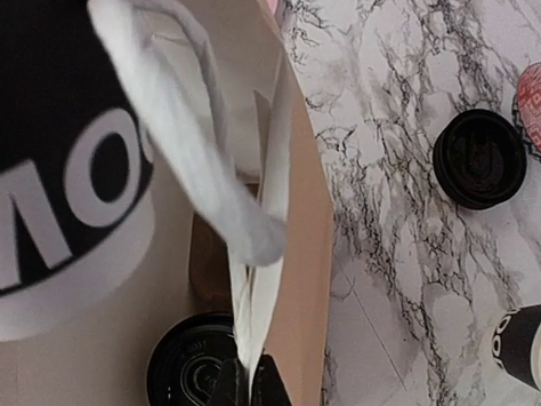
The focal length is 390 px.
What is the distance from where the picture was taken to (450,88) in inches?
15.29

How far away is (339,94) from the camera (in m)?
0.392

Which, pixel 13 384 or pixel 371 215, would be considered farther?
pixel 371 215

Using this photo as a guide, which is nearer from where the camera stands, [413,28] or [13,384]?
[13,384]

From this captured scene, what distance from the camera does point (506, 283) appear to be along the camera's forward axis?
13.48 inches

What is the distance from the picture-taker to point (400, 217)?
1.188 ft

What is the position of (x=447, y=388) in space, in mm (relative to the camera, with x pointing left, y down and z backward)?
(-171, 178, -325)

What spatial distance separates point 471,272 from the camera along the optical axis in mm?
347

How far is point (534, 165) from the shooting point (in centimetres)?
36.5

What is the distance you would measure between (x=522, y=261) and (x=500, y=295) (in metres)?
0.043

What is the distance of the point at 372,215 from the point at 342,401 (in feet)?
0.578

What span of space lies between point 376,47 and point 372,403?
1.192 feet

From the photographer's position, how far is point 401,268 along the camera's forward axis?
0.352 metres

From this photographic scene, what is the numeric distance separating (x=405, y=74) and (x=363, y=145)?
0.099m

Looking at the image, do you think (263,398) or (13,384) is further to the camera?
(13,384)

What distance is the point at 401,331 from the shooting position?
1.115 feet

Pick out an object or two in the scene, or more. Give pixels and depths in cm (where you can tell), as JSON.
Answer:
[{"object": "white cord handle", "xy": [195, 156]}, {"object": "loose lid", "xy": [477, 158], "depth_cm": 33.8}]

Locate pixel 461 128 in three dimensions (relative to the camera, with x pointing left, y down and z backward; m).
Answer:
(-0.180, -0.066, -0.335)
